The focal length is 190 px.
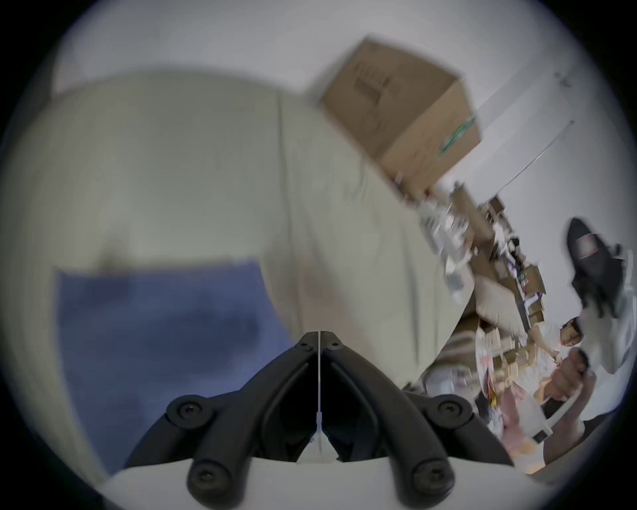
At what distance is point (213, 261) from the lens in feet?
0.607

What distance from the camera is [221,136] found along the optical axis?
291 mm

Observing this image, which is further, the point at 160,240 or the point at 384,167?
the point at 384,167

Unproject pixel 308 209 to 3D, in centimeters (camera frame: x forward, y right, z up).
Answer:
(31.7, -1.7, 8.0)

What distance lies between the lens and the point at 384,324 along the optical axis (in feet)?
0.908

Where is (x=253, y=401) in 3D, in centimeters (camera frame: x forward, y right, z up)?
(4.8, -2.2, -4.8)

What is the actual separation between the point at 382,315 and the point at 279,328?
17.3 cm

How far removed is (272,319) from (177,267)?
115 millimetres

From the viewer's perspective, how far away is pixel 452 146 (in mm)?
650

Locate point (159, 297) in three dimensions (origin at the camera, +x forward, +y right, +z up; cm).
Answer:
(13.3, -15.0, -4.0)

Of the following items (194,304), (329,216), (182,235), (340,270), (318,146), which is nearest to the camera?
(194,304)

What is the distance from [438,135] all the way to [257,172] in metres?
0.747

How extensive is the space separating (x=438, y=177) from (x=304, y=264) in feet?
3.398

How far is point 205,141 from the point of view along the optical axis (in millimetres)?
264

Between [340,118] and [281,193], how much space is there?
725 millimetres

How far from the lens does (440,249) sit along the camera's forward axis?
580mm

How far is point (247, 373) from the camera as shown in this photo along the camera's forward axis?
0.148 metres

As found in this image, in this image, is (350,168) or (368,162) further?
(368,162)

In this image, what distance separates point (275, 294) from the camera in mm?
208

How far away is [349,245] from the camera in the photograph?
0.327m

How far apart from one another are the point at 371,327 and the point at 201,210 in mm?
284

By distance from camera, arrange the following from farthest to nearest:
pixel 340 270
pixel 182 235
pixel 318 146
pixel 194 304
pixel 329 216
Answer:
pixel 318 146 > pixel 329 216 > pixel 340 270 > pixel 182 235 > pixel 194 304

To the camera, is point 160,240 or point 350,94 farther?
point 350,94
